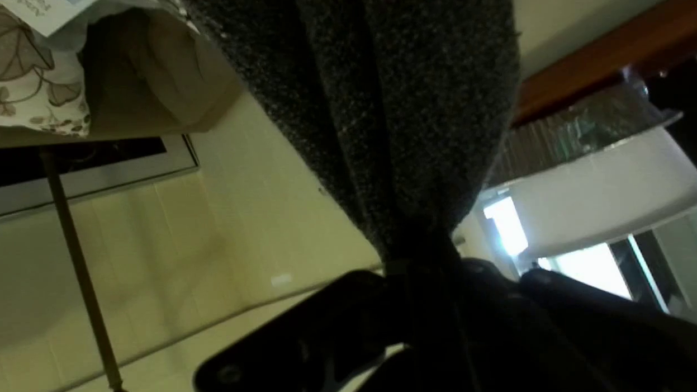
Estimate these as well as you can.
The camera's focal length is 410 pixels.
Query: How much distance separates the camera from pixel (152,214), in m?
Result: about 1.158 meters
Query: How far apart, point to point, are pixel (152,214) and pixel (316,248), in m?
Result: about 0.549 meters
Query: What's the depth of pixel (87,210) in this frame, in m?
Result: about 1.067 meters
Query: Please report the distance between the lens and pixel (607,76). [m]
Result: about 0.527 meters
Query: What is the depth value of pixel (93,70), in m?
Result: about 0.814 meters
Query: What distance is pixel (316,248) from the camera at, in m?
Result: about 0.895 meters
